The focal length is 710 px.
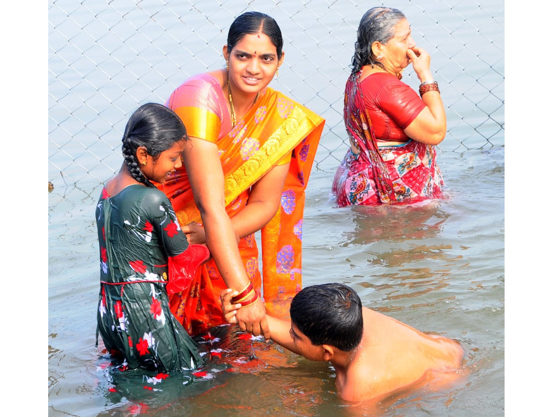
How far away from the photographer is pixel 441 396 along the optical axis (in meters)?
3.33

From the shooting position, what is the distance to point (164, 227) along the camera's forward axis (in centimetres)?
338

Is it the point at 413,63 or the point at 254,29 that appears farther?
the point at 413,63

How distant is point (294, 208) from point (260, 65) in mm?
1066

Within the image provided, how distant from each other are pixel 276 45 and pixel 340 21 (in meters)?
7.33

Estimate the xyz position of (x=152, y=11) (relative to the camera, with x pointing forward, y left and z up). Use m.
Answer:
(10.91, 1.93, 3.02)

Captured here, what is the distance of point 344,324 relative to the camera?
10.6 feet

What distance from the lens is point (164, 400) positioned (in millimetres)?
3359

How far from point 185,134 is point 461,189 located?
3763 millimetres

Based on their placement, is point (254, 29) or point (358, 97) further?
point (358, 97)

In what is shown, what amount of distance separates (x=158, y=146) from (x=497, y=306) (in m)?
2.24

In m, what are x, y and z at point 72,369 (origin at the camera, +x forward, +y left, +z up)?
(3.82, 1.11, -0.87)

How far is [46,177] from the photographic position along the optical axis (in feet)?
9.00

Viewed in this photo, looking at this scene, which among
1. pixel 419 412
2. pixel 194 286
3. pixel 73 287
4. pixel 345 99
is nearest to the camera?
pixel 419 412

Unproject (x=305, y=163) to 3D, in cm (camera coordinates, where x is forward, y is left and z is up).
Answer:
(431, -17, 27)

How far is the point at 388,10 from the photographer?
5633 millimetres

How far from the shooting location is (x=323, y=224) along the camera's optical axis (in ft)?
19.5

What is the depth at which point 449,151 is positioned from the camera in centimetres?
781

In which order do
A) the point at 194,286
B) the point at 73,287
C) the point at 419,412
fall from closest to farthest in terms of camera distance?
the point at 419,412 → the point at 194,286 → the point at 73,287

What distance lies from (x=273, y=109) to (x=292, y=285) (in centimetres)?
112

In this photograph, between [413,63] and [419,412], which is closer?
[419,412]

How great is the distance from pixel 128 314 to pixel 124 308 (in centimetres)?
4

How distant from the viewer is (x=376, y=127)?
5766mm
